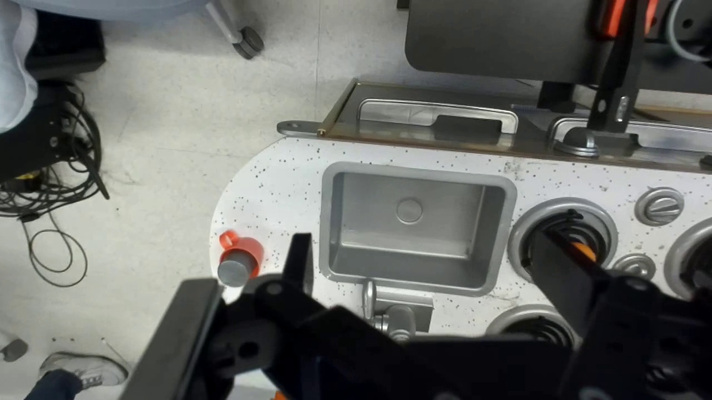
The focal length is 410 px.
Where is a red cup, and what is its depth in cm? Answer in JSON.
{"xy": [254, 250], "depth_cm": 56.7}
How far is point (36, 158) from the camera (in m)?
1.013
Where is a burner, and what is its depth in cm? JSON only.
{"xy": [562, 205], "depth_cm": 51.7}
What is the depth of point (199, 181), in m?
1.168
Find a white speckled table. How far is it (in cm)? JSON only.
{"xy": [278, 189], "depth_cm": 55.2}
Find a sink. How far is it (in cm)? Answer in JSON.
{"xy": [410, 239], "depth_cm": 63.5}
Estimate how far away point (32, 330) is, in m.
1.486
